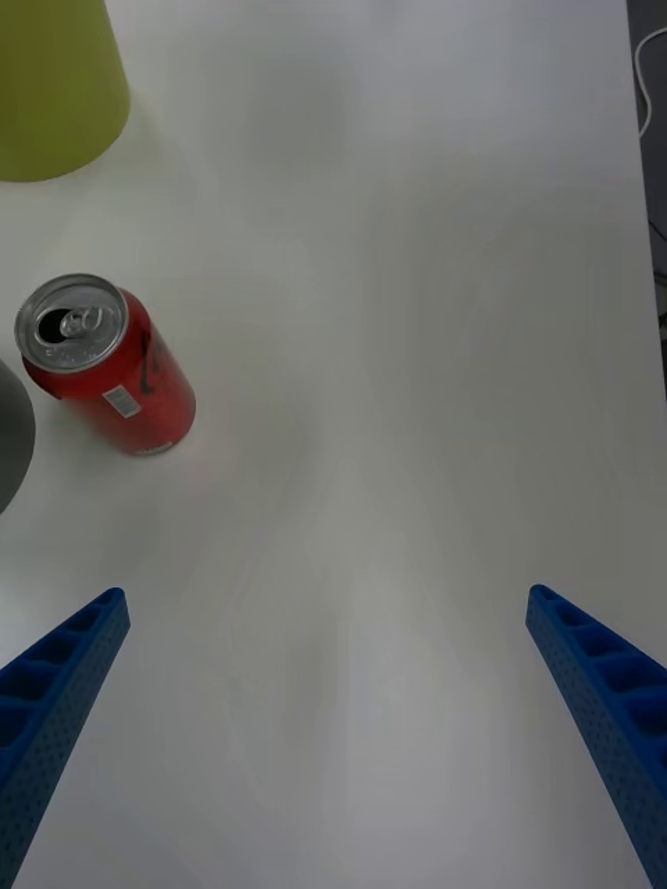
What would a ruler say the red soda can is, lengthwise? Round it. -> 12 centimeters
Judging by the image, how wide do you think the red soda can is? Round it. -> 6 centimeters
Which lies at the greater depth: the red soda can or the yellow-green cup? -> the yellow-green cup
